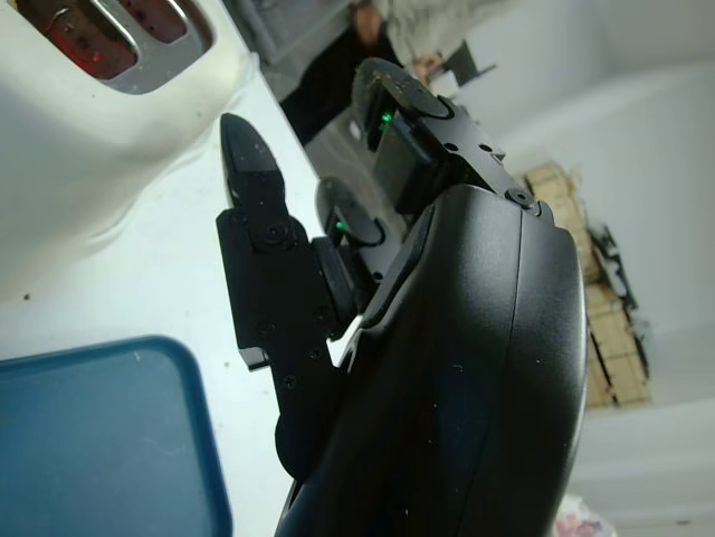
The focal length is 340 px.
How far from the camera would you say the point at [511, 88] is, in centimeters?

276.3 centimeters.

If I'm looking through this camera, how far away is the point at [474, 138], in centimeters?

9.7 centimeters.

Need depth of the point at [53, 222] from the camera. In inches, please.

4.7 inches.

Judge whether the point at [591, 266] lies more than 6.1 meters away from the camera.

No.

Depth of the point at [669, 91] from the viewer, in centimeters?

234.2 centimeters.

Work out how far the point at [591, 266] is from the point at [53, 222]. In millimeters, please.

3083 millimeters.

